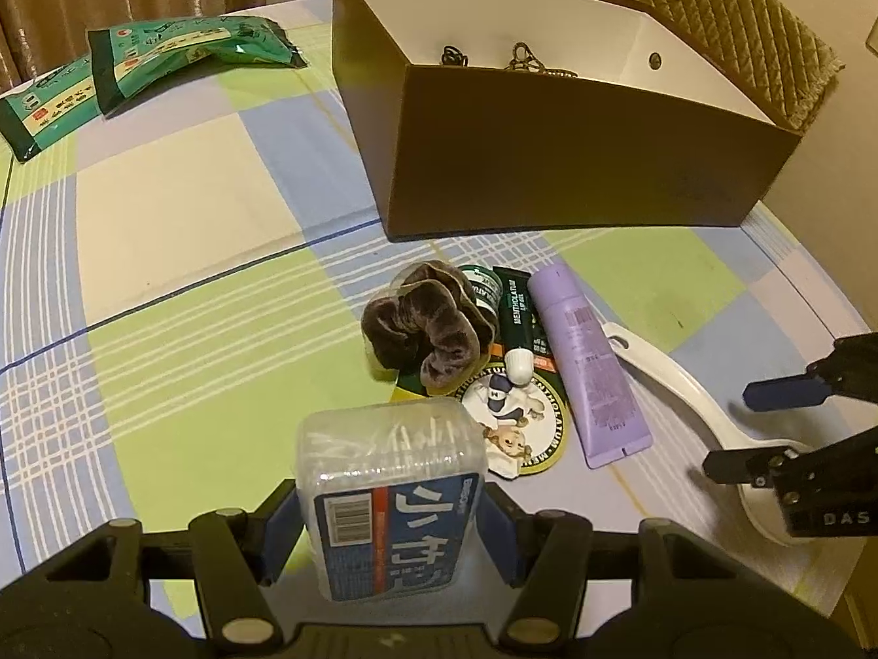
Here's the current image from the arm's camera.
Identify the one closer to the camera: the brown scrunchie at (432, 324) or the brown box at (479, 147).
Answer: The brown scrunchie is nearer the lens.
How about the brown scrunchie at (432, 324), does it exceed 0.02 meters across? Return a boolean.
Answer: True
